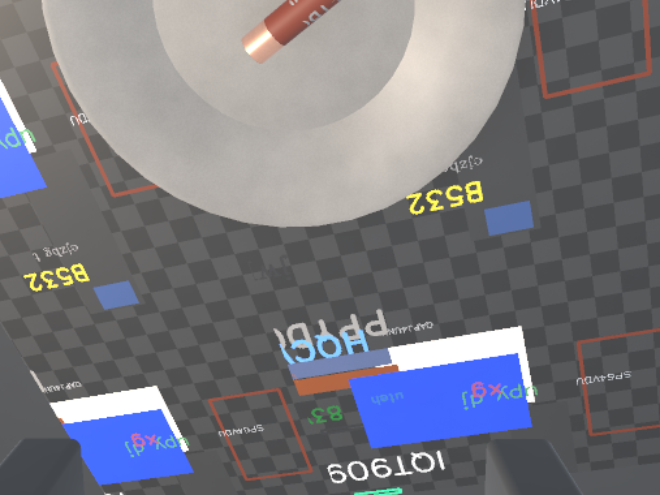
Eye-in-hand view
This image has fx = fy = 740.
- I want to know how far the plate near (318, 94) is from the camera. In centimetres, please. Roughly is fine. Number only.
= 34
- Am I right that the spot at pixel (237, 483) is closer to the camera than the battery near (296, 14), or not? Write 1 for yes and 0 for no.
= 0
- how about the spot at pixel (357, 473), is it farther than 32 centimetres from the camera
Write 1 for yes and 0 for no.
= 1
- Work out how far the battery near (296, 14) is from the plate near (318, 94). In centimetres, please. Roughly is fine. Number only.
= 4
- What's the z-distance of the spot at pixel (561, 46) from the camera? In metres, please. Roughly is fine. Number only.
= 0.33
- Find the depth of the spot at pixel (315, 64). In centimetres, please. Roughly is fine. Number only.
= 33
